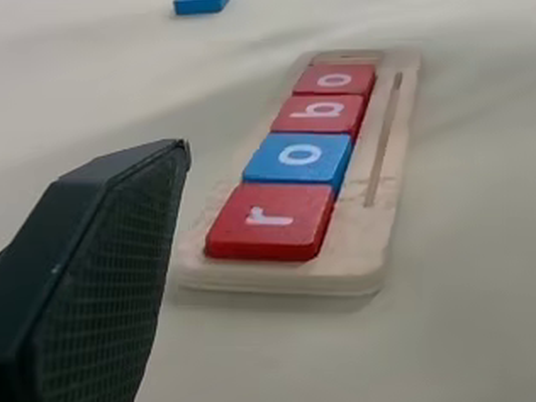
(1) Is the red tile @ (268,223) small enough across to fit a 2 centimetres opening? (Y/N)
Solution: N
(2) Is the red tile @ (268,223) farther from the camera than the blue tile @ (287,156), or is it the other way around? Reply in plain English.
Solution: The blue tile is more distant.
